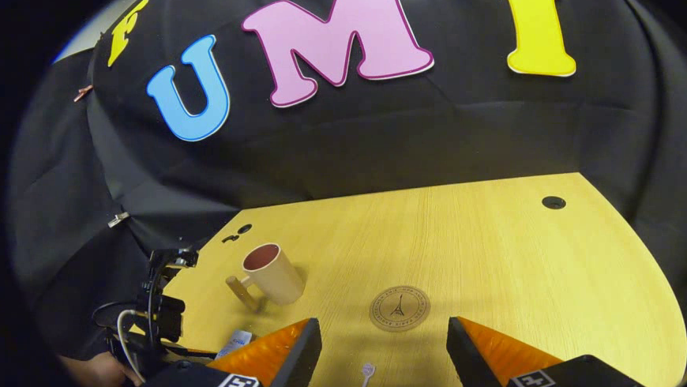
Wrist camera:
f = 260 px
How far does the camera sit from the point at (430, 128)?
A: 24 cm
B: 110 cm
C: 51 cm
C
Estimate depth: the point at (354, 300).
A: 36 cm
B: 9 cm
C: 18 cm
A
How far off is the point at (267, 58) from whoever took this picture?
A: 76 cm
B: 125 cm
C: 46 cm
C
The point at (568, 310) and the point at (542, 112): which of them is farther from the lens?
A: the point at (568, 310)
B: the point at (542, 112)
B
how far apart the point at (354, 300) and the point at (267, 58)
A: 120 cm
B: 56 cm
B
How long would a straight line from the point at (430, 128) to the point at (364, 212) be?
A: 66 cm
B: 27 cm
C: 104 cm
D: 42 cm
B
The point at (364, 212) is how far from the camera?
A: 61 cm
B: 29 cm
A
